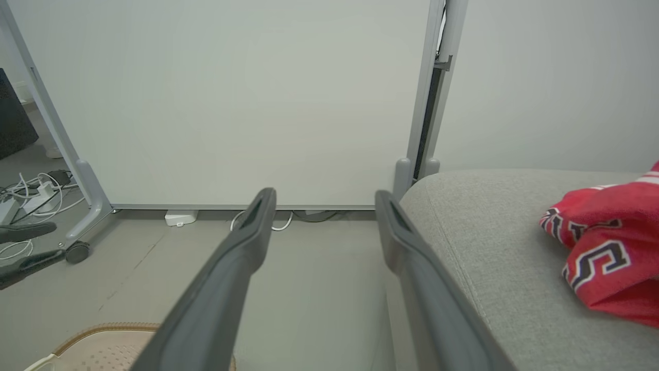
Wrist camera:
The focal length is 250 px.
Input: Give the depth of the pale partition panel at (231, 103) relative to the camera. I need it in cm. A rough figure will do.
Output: 64cm.
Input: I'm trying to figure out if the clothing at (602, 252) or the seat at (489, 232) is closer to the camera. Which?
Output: The clothing.
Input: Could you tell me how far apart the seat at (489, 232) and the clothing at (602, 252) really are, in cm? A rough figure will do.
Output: 10cm.
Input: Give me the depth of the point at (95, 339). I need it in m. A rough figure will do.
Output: 0.39m.
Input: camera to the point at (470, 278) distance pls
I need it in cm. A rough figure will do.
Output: 25cm.
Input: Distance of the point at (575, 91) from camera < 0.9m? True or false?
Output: True.
